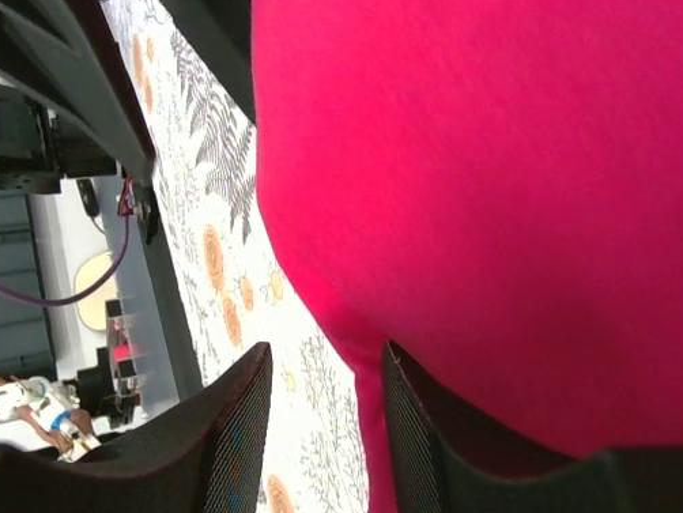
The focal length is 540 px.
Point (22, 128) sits 0.441 metres from the camera.
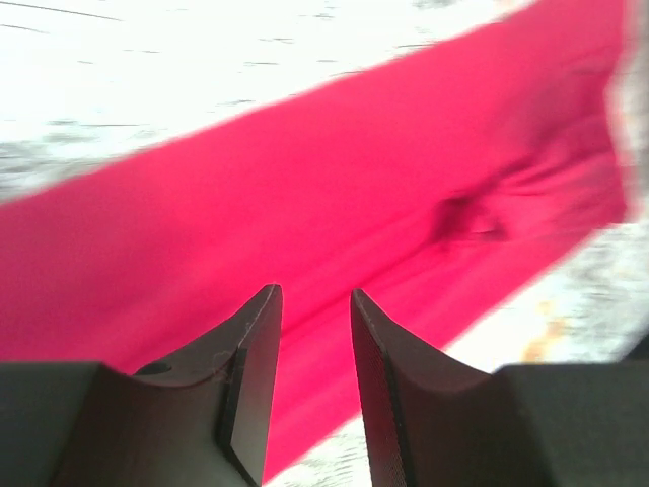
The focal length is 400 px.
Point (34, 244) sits 0.185 metres from the camera.
